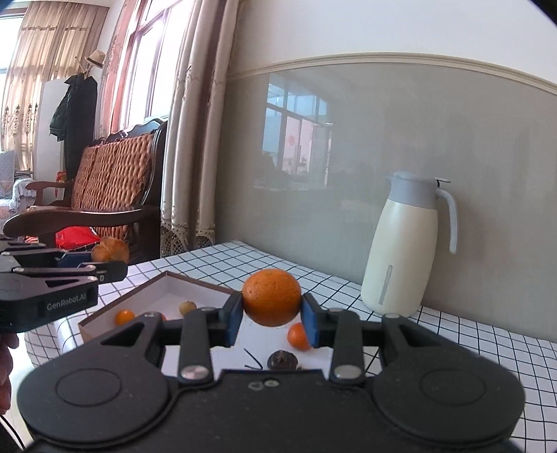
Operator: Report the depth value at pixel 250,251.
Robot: 73.8 cm
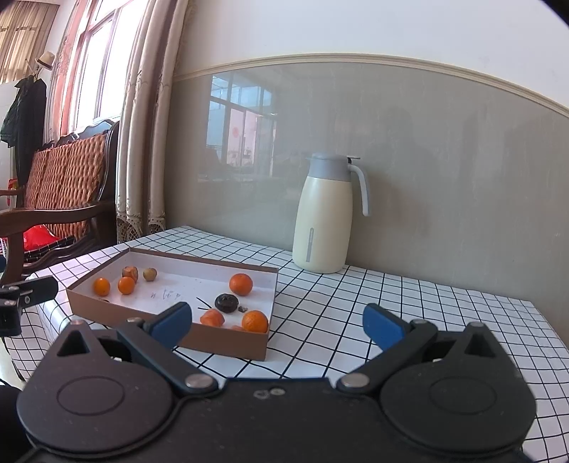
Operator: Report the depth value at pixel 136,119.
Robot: 73.1 cm
